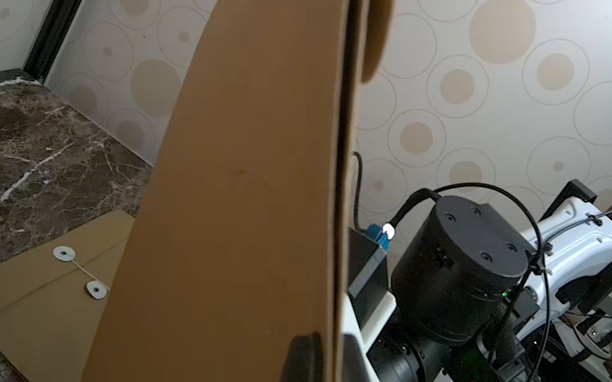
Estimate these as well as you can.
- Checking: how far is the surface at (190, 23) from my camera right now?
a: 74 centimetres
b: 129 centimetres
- a
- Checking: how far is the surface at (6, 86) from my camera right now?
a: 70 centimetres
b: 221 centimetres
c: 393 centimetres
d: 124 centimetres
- a
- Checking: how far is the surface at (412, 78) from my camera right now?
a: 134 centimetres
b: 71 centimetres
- b
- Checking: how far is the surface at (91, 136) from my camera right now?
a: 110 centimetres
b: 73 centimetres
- b
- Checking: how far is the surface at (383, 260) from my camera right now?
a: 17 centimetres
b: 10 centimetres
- a
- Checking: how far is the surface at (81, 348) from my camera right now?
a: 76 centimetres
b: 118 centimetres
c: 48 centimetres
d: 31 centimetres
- c
